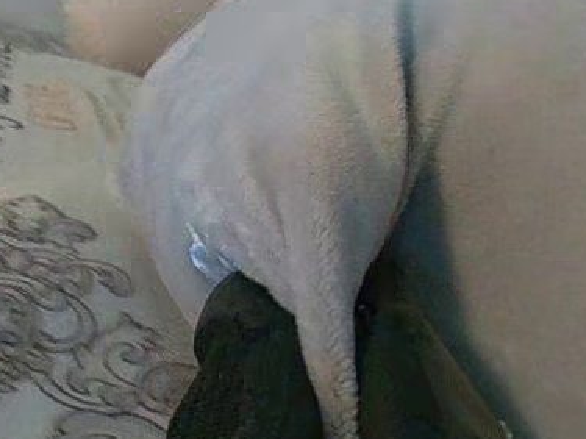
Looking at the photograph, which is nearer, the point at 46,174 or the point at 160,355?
the point at 160,355

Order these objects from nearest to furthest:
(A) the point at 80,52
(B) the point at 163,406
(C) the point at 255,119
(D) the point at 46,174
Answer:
(C) the point at 255,119 → (B) the point at 163,406 → (D) the point at 46,174 → (A) the point at 80,52

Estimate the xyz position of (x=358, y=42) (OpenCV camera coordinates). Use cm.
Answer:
(1.0, -2.8, 10.3)

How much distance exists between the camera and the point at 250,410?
0.064m

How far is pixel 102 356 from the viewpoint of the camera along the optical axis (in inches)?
9.92

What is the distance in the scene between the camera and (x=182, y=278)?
0.369ft

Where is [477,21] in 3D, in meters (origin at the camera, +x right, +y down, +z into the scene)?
(0.032, -0.034, 0.112)

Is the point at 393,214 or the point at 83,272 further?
the point at 83,272

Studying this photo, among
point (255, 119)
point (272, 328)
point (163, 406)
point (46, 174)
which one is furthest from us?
point (46, 174)

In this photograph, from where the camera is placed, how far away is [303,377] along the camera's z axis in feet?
0.223

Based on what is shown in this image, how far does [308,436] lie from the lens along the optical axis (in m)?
0.063

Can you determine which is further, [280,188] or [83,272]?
[83,272]

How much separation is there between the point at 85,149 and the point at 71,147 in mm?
11

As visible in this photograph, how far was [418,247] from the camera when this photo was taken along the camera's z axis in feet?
0.321

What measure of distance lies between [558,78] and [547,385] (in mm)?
50

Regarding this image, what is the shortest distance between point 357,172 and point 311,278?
0.018m

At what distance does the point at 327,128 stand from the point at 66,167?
1.259ft

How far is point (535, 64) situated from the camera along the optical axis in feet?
0.352

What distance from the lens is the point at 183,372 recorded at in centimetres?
26.1

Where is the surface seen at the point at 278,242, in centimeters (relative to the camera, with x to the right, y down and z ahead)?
(-0.2, 0.3, 7.8)

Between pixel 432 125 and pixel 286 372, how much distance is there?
51mm

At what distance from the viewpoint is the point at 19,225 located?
1.081 feet
